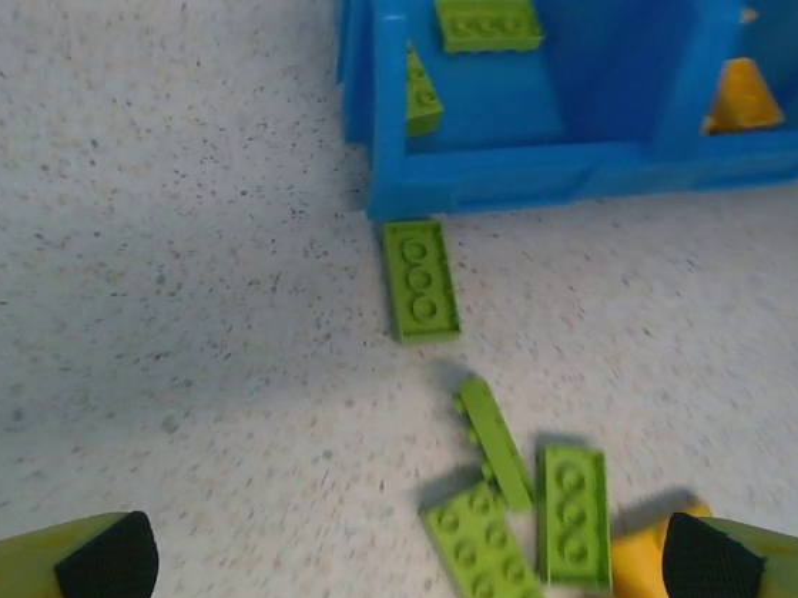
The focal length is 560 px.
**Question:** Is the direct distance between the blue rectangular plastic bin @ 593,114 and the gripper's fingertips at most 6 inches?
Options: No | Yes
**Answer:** No

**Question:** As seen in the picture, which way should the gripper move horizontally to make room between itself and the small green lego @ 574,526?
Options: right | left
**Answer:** left

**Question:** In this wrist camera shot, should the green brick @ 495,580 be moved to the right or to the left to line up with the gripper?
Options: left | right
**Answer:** left

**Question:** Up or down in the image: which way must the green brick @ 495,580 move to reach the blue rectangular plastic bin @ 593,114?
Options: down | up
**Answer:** up

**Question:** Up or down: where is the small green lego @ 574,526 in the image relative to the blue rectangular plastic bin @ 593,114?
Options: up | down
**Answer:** down

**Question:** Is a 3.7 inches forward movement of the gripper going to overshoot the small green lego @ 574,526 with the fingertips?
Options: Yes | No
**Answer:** No

